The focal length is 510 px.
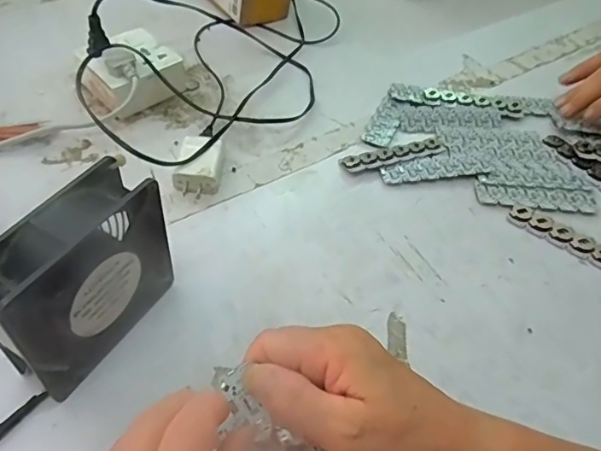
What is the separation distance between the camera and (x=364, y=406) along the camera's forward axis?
0.236 m

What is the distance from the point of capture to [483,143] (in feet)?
1.759

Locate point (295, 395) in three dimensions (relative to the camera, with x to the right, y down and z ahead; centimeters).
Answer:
(-0.2, 8.3, 24.6)

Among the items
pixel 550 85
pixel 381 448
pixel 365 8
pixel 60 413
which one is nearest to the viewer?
pixel 381 448

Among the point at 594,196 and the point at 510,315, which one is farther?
the point at 594,196

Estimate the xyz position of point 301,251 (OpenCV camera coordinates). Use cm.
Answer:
(0.1, 2.2, 42.6)

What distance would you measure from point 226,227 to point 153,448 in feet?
0.807

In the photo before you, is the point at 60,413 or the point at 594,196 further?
the point at 594,196

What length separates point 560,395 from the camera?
37.0cm

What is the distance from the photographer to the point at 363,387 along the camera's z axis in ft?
0.789

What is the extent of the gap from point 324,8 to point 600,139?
14.07 inches

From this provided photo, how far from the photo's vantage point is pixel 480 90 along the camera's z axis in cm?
60.8

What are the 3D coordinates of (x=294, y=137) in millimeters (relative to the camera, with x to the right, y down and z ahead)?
(-6, -92, 528)

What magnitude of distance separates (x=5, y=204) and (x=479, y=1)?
2.348 feet

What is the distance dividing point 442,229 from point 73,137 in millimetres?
366

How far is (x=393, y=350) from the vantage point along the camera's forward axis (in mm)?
380

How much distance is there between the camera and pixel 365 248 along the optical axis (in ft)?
1.437

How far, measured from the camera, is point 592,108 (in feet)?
1.768

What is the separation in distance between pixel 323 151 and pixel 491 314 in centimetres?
22.3

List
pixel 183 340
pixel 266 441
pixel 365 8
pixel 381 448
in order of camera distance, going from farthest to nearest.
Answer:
pixel 365 8
pixel 183 340
pixel 266 441
pixel 381 448

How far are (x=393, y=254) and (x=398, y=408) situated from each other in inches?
8.23

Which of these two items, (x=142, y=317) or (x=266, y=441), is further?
(x=142, y=317)

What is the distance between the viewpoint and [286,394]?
0.812 feet
